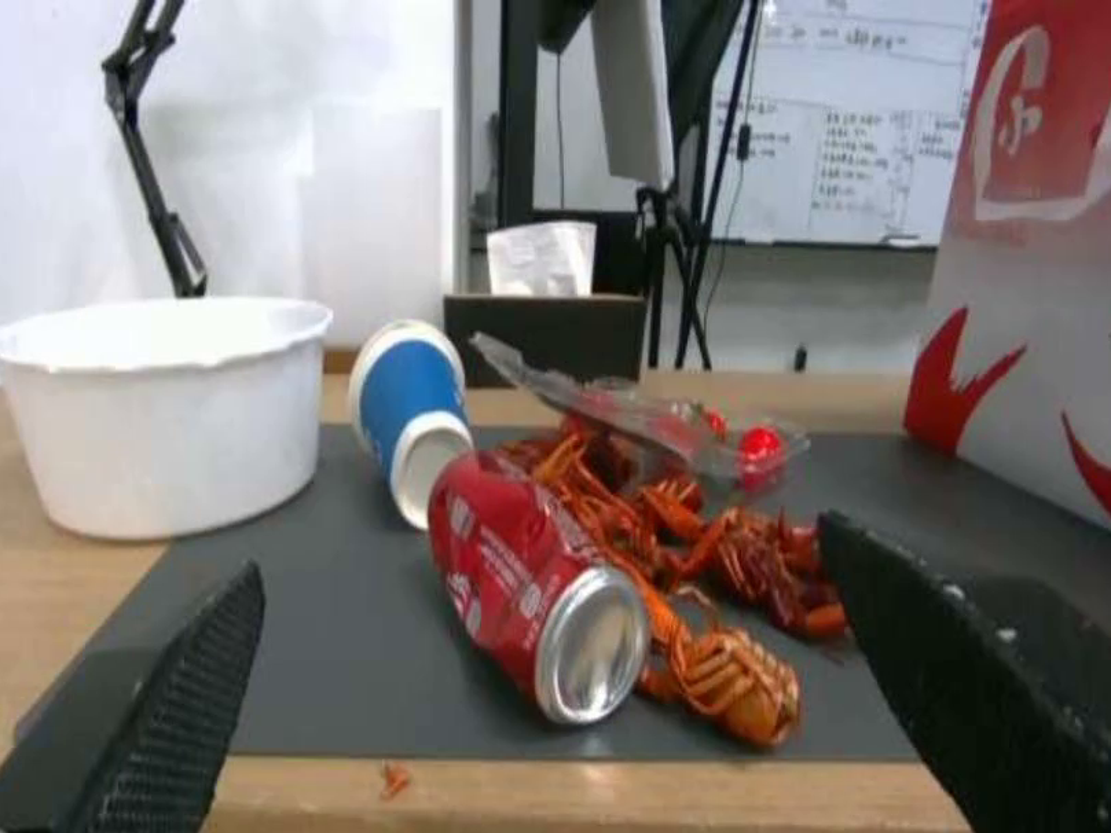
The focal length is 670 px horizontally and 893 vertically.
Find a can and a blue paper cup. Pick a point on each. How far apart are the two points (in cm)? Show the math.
Can: at (557, 613), depth: about 26.4 cm
Blue paper cup: at (406, 386), depth: about 45.6 cm
Offset in the image plane: about 12.2 cm
Depth offset = 45.6 - 26.4 = 19.2 cm
Total distance = sqrt(offset in the image plane^2 + depth offset^2) = sqrt(12.2^2 + 19.2^2) = 22.7 cm
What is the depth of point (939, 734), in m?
0.09
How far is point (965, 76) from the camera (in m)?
2.45
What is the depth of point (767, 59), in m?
2.44
